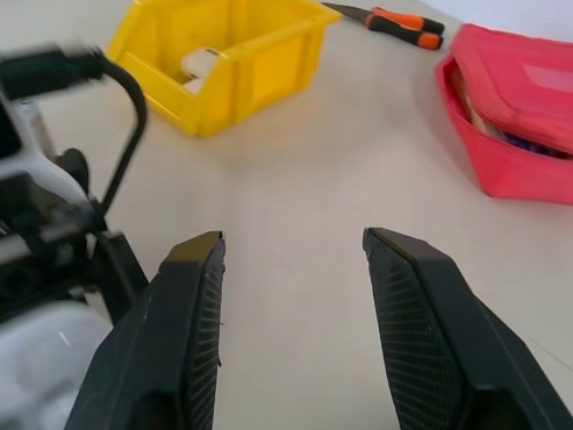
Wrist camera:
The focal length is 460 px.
### Which of pixel [425, 23] or pixel [38, 84] is the shorter distance from the camera?
pixel [38, 84]

### Distance from pixel [502, 324] to pixel [437, 84] in inches?
about 18.4 inches

### Which of the two, pixel [444, 399] or pixel [437, 84], is further from the camera?
pixel [437, 84]

### How far into the scene is pixel [543, 94], counting from the camera in inches?
about 16.8 inches

### So how far away from us is pixel [502, 324] in this picture in inches?
about 2.6 inches

### the depth at pixel [127, 45] in inches?
about 15.8 inches

